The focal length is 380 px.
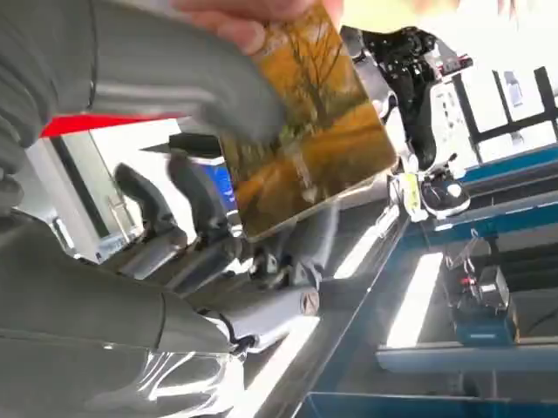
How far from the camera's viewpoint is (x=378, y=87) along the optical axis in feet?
5.305

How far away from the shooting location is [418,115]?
5.532ft

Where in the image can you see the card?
[310, 122]

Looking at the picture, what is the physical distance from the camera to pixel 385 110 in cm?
162.8

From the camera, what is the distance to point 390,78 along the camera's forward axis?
1.703 metres
